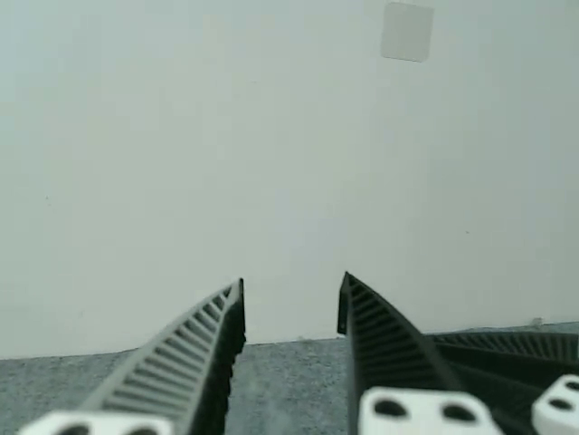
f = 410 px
Depth estimate for the spot at (x=242, y=164), please. I need it in meters.
Answer: 0.458
Looking at this photo, what's the depth of the spot at (x=238, y=131), in meters?
Answer: 0.451
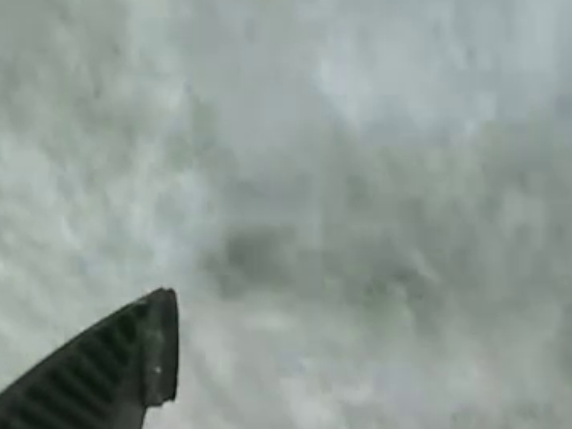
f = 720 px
Depth estimate for the spot at (x=529, y=114), please. I need it in meters.
Answer: 0.105
Looking at this photo, what's the depth of the spot at (x=341, y=322), in meters?
Answer: 0.132
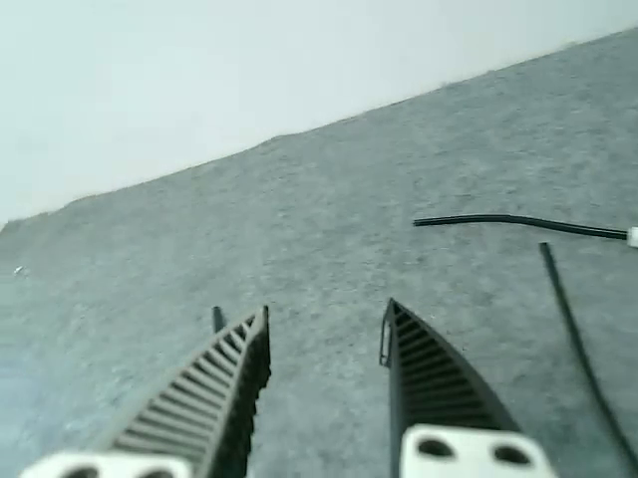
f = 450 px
Depth estimate for the spot at (x=292, y=412), please. I need it in meters.
Answer: 0.266
Looking at this photo, what's the depth of the spot at (x=284, y=331), in meters?
Answer: 0.310
